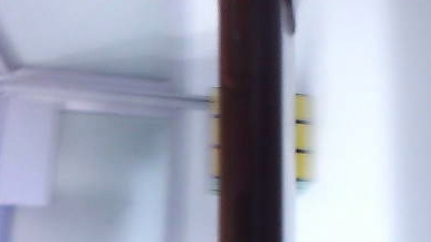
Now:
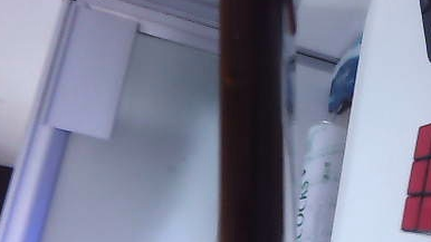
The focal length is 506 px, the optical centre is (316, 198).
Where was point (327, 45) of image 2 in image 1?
hidden
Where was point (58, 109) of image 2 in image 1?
[0, 188]
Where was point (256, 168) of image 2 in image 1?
moved
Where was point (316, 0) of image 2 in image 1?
[206, 53]
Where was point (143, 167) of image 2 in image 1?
[85, 227]
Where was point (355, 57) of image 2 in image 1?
hidden
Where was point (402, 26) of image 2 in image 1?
hidden
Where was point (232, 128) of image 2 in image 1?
on the gripper
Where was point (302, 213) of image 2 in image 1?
hidden
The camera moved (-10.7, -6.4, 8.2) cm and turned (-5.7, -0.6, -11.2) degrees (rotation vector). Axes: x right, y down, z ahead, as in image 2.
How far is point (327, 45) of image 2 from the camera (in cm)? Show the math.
Same point in image 1: hidden, so can't triangulate
Depth by eye ≈ 79.5 cm
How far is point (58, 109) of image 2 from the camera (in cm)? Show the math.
Same point in image 1: (0, 188)
Lens distortion: small
With the camera's turn undone = (0, 188) rotated by (5.7, 0.6, 11.2) degrees = (16, 77)
Parallax in x = 16 - 58 = -42 px
Pixels from centre = 16 - 316 = -300 px
Depth = (focal length * move right - pixels from centre * move ahead) / parallax = (506 * (-10.7) - (-300) * 8.2) / (-42) = (-5414.2 - (-2460)) / (-42) = -2954.2 / (-42) = 70.3 cm
